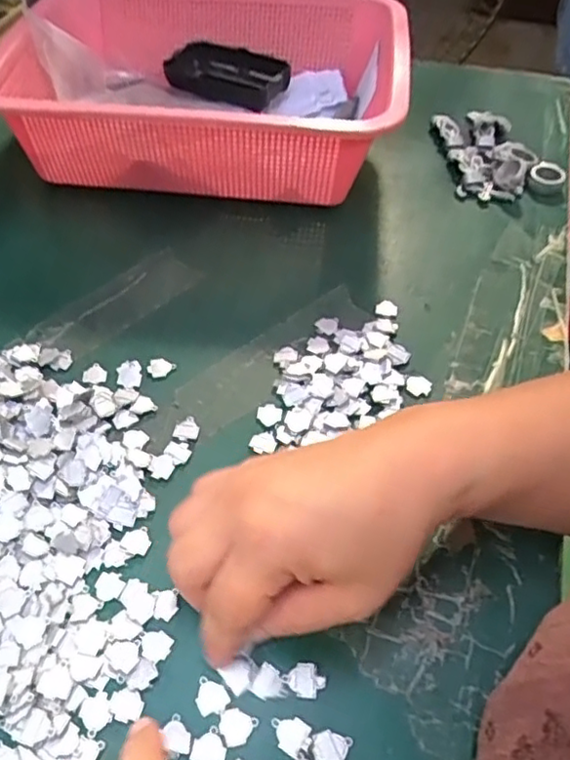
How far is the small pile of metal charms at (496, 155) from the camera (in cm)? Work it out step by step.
Endpoints: (431, 118), (561, 191)
True size ≈ 12.1 cm
Apparent size = √((561 - 431)² + (191 - 118)²) = 149 px
Focal length ≈ 610 px
Distance from the camera = focal length · true size / apparent size = 610 · 12.1 / 149 = 49.5 cm
